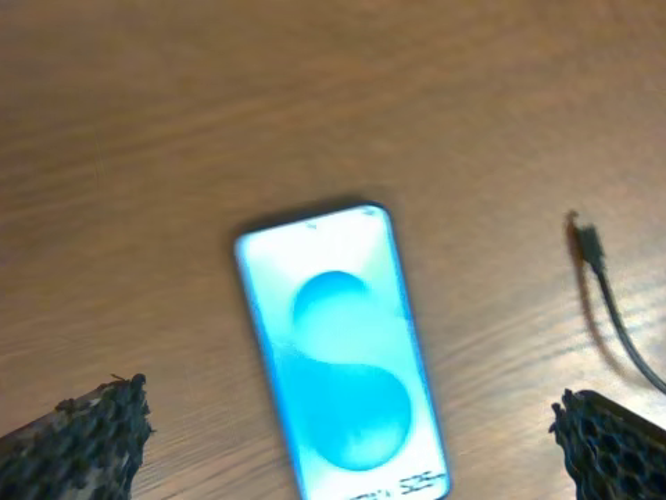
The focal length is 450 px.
The phone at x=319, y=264, left or right of the fingertips, and how much? Use a full sentence.
=> The side offset from the fingertips to the phone works out to 2.0 cm to the left.
Along the direction of approach, how far does the phone lie ahead of the tips? Use a full sentence.
=> The phone lies ahead of the gripper tips, along the gripper axis, by 12.5 cm.
